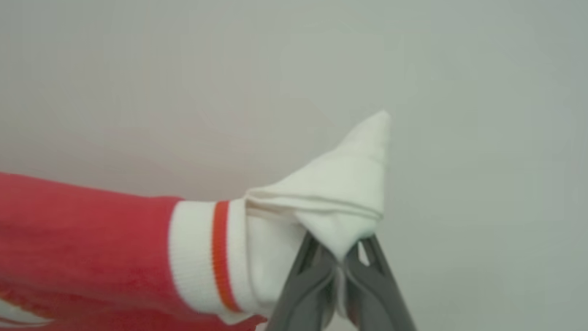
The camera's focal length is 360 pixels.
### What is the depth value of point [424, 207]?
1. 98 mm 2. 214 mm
2. 214 mm

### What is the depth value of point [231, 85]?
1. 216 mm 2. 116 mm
1. 216 mm

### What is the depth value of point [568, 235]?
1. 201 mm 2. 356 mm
1. 201 mm

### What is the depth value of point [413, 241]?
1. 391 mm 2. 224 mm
2. 224 mm

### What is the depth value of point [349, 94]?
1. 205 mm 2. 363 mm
1. 205 mm

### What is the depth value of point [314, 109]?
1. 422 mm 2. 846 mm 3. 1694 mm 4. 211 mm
4. 211 mm

